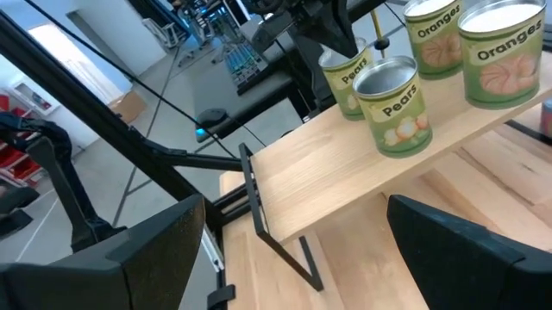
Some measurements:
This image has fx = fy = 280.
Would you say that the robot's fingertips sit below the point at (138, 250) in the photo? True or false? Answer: false
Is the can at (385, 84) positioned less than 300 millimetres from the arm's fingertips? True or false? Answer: true
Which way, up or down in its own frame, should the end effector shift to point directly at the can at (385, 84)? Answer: up
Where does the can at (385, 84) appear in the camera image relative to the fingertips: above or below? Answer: above
